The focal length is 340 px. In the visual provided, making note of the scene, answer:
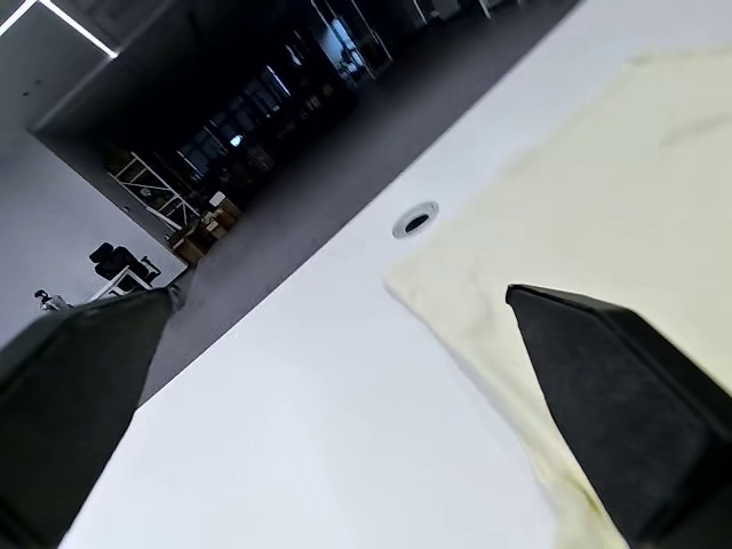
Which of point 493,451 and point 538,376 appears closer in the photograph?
point 538,376

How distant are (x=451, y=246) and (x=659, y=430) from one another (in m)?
0.342

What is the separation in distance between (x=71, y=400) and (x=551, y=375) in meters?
0.095

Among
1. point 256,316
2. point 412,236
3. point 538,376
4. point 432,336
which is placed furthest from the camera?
point 256,316

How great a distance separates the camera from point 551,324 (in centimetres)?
7.8

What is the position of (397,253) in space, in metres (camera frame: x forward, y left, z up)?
(0.455, -0.045, 0.046)

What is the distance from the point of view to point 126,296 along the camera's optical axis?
0.271ft

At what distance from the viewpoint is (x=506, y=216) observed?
35.6 centimetres

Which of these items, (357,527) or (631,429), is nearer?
(631,429)

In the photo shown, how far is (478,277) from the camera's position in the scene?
310mm

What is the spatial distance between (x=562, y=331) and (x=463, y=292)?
0.784ft

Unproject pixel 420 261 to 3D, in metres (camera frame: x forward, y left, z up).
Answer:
(0.400, -0.067, 0.031)

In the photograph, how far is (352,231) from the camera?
644 mm

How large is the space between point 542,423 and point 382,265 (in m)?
0.297

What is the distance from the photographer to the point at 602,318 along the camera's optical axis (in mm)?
63

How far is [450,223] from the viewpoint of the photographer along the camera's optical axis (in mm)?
423

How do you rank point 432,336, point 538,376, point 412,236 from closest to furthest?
point 538,376 → point 432,336 → point 412,236

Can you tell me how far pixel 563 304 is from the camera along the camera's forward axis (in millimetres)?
73

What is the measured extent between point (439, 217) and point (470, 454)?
318 millimetres

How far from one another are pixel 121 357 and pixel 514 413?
0.629ft

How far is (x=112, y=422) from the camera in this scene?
0.073 metres

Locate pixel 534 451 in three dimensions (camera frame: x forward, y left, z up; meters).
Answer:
(0.176, -0.087, -0.083)

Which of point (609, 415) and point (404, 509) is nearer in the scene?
point (609, 415)
